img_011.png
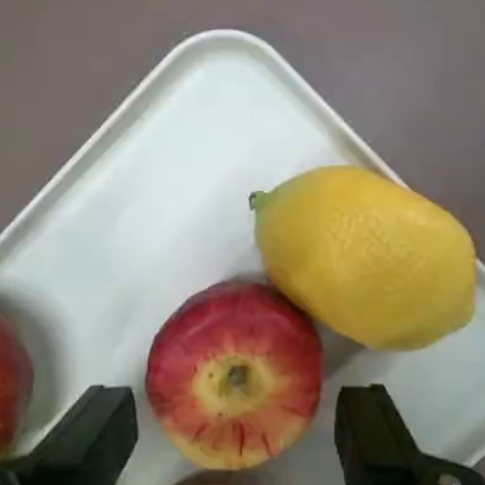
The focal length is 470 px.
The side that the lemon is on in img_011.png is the right.
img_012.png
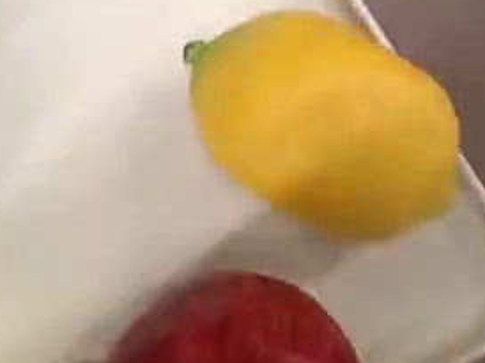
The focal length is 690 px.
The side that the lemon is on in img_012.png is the right.
